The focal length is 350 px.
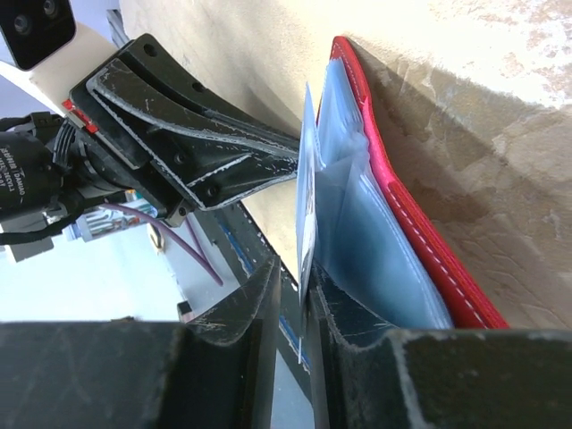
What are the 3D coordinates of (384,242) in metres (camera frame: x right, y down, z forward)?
(0.030, 0.007, 0.114)

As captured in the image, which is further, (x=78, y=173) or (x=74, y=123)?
(x=78, y=173)

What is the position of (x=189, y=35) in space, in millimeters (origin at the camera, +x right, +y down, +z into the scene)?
(-95, -169, 319)

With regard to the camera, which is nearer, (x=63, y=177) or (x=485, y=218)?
(x=485, y=218)

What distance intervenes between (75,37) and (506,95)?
0.684ft

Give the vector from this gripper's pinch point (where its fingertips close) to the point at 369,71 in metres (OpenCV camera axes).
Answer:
(0.035, -0.084, 0.006)

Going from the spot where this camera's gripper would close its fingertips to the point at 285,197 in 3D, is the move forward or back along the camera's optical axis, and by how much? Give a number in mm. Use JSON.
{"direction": "forward", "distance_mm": 113}

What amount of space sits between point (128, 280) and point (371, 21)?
280.7 cm

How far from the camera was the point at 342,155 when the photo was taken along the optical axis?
0.14 meters

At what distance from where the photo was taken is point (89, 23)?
1.827 ft

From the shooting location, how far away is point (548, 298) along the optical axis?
0.395 feet

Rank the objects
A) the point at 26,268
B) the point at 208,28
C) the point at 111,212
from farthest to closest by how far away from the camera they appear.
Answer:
the point at 26,268 → the point at 111,212 → the point at 208,28

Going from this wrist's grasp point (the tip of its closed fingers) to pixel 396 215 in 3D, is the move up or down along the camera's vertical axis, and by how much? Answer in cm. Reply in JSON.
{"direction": "up", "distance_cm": 1.9}

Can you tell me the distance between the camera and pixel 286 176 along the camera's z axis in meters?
0.21

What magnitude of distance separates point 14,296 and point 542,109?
306.9 centimetres

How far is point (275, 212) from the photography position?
28.4cm

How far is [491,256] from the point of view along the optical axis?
13.4cm

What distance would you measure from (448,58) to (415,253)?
0.07 meters

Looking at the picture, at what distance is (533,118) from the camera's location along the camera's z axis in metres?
0.11

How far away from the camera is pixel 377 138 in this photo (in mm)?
128

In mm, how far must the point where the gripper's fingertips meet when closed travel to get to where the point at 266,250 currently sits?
171

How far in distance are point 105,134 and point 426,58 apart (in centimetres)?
16.0

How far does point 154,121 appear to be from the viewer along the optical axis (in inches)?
7.26

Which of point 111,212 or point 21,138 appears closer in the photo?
point 21,138

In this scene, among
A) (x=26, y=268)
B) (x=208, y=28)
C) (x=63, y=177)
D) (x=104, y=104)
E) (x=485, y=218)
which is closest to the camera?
(x=485, y=218)

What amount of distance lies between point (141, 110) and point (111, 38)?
53.1 cm

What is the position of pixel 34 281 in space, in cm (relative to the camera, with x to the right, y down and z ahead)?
(-183.8, 43.4, 246.7)
